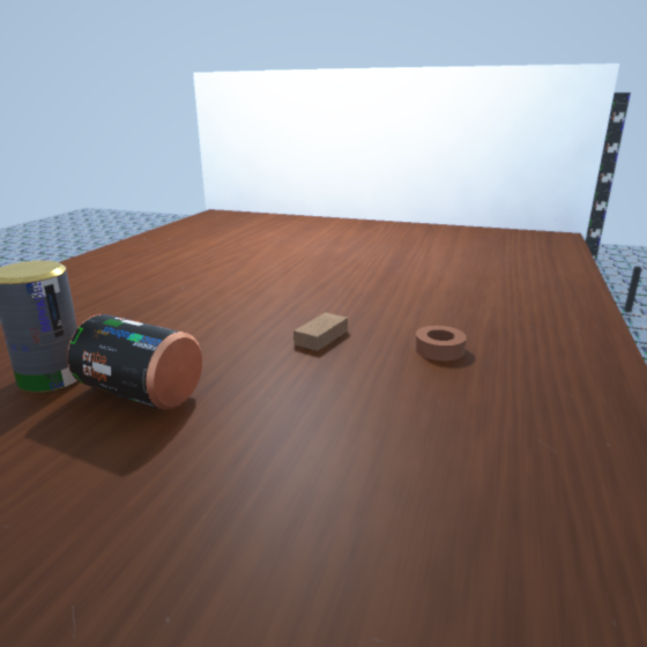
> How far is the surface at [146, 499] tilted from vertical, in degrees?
About 90°.
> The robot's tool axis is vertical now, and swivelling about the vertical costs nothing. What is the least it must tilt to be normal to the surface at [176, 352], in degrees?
About 90°.
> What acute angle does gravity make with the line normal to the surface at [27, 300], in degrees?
About 90°.
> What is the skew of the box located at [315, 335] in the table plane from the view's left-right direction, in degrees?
About 57°.
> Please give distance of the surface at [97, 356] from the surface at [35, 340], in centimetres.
About 7.0 centimetres.
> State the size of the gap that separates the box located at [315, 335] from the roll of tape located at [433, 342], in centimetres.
About 9.1 centimetres.
